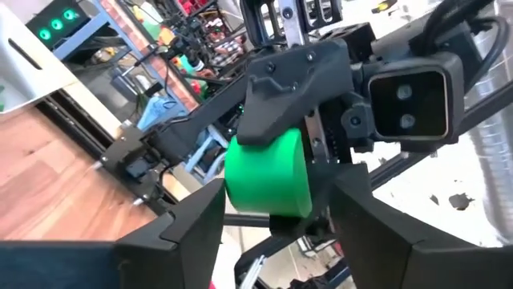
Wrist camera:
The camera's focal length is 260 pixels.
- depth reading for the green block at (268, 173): 0.11m
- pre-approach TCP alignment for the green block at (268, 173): left 0.01m / up 0.01m
